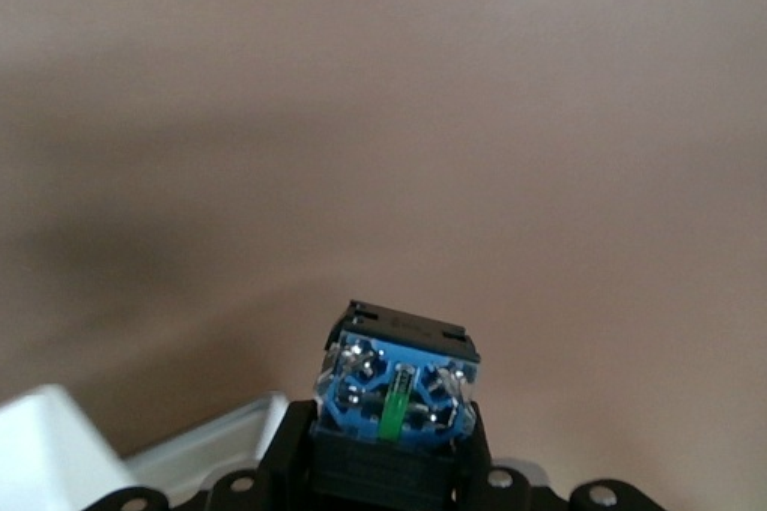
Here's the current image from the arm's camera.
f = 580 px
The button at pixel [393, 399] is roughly 1.3 in across.
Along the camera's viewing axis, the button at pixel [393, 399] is 4.9 in out.
